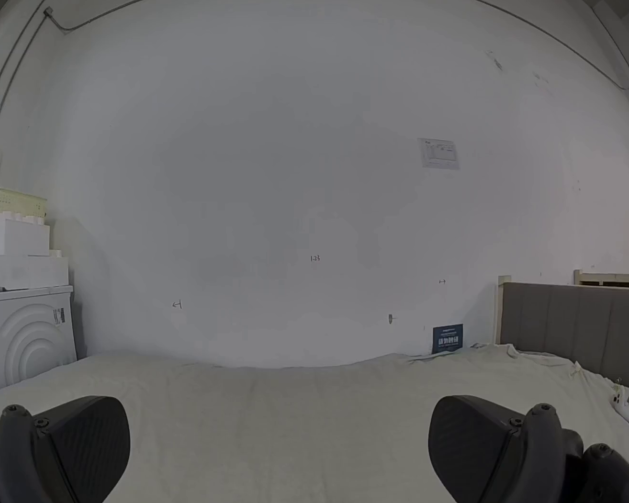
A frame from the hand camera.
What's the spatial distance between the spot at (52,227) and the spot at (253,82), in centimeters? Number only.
145.0
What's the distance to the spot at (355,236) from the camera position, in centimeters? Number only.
120.0
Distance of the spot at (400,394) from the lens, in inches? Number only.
29.6
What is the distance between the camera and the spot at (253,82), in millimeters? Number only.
1214
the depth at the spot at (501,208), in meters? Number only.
1.271
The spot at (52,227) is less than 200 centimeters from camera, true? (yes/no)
Yes.
